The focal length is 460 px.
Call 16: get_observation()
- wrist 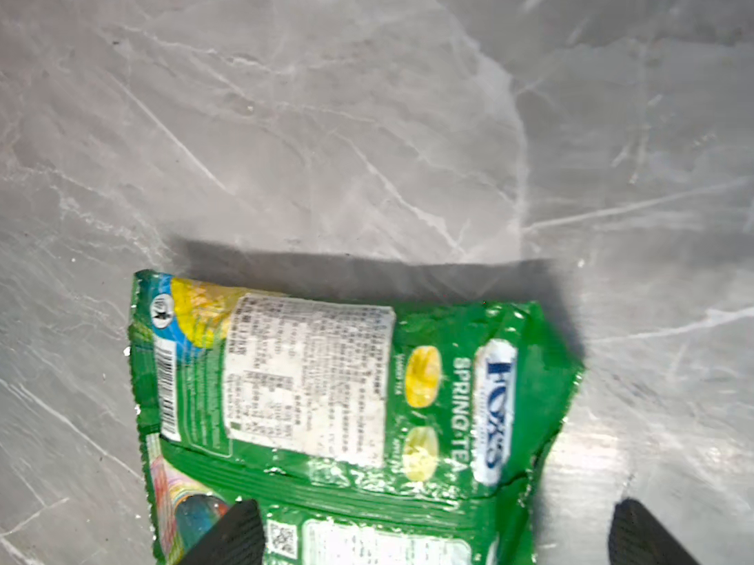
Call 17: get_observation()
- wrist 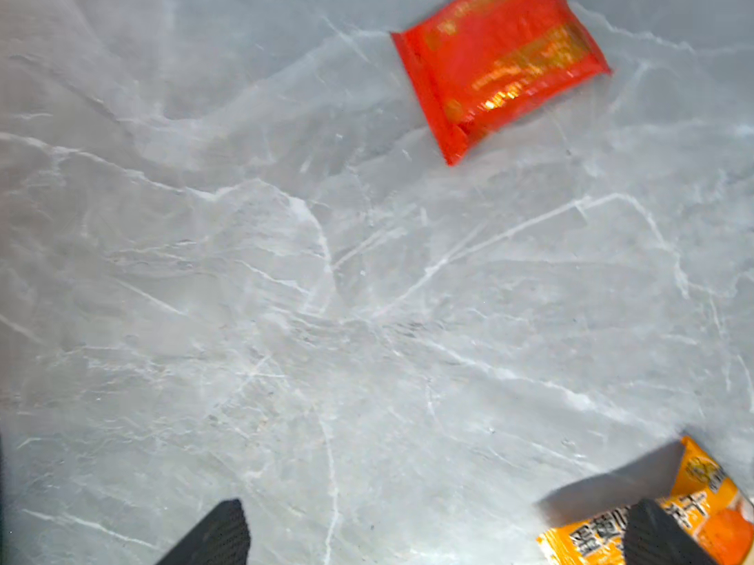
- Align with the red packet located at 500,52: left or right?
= right
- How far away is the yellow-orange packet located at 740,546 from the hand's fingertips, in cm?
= 18.5
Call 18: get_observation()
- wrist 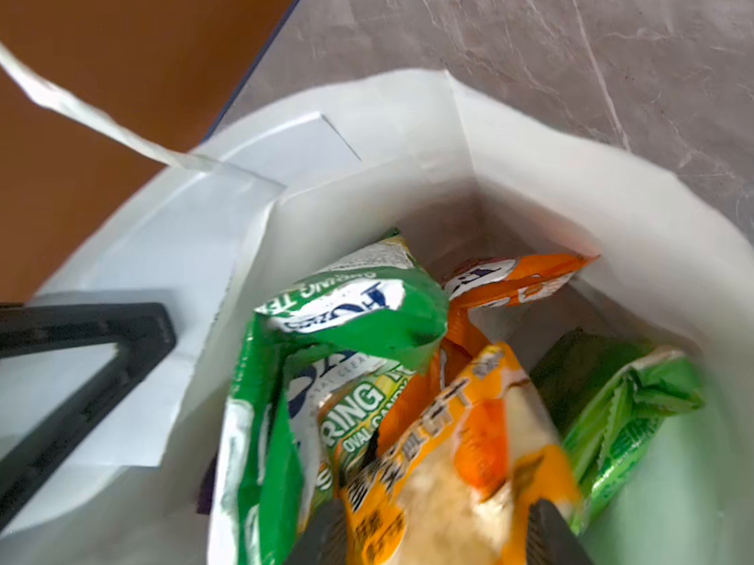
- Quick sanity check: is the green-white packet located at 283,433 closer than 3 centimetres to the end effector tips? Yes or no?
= No.
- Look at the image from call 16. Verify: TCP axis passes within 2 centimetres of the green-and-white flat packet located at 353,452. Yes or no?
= No.
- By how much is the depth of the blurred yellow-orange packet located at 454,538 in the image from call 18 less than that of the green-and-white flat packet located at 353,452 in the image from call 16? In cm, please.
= 2.8
